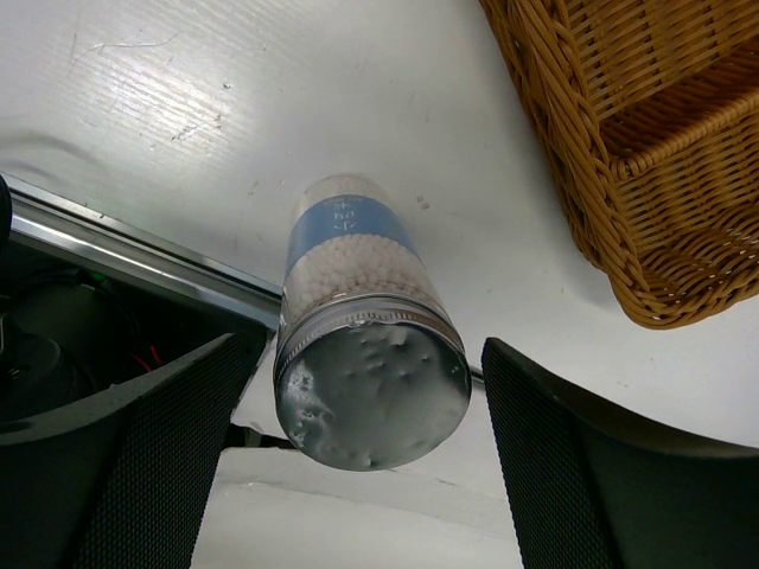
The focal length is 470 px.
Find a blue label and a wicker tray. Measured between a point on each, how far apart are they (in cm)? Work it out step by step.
Blue label: at (338, 216), depth ≈ 19.0 cm
Wicker tray: at (638, 89), depth ≈ 23.8 cm
Difference across the image ≈ 16.8 cm
Depth difference = 23.8 - 19.0 = 4.8 cm
Distance = √(difference across the image² + depth difference²) = √(16.8² + 4.8²) = 17.5 cm
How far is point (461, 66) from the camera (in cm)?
22.9
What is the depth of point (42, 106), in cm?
21.6
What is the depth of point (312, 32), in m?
0.215
